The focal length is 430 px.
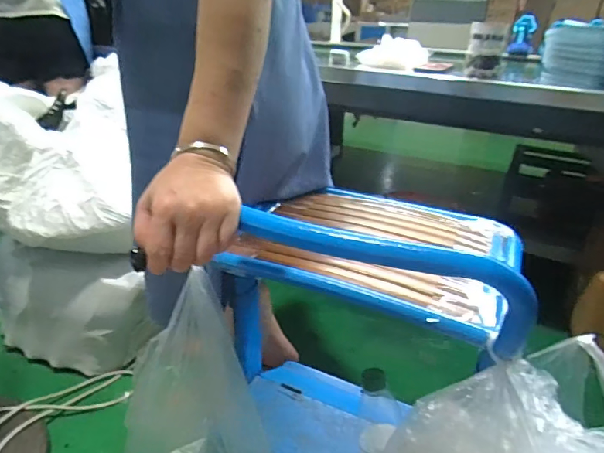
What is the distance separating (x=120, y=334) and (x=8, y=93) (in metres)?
0.688

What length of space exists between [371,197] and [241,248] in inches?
10.14

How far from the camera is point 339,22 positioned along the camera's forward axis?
239.7 cm

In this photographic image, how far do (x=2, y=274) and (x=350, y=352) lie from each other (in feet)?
3.039

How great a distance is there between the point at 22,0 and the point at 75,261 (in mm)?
972

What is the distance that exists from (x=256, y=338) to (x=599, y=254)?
4.101 ft

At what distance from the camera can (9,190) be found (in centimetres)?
99.6

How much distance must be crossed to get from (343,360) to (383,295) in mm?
764

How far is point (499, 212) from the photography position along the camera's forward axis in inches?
85.30

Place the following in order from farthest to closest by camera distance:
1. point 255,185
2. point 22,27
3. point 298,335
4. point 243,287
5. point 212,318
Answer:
point 22,27
point 298,335
point 243,287
point 255,185
point 212,318

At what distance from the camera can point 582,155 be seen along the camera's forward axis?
1752 mm

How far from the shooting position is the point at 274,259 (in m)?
0.519

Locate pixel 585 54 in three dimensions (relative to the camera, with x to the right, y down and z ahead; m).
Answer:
(0.682, -0.413, 1.037)

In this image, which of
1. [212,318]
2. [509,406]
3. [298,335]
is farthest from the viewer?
[298,335]

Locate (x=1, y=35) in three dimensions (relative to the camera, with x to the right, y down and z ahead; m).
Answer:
(-1.027, -0.652, 1.479)

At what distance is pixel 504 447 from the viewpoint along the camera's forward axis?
381mm

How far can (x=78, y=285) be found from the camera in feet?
3.349

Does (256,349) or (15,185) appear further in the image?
(15,185)

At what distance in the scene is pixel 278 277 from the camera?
492 mm

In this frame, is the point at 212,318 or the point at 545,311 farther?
the point at 545,311

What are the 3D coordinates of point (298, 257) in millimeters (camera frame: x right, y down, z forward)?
(-5, 38, 522)

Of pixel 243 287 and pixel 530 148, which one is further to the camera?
pixel 530 148

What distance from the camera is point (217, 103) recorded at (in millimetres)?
401
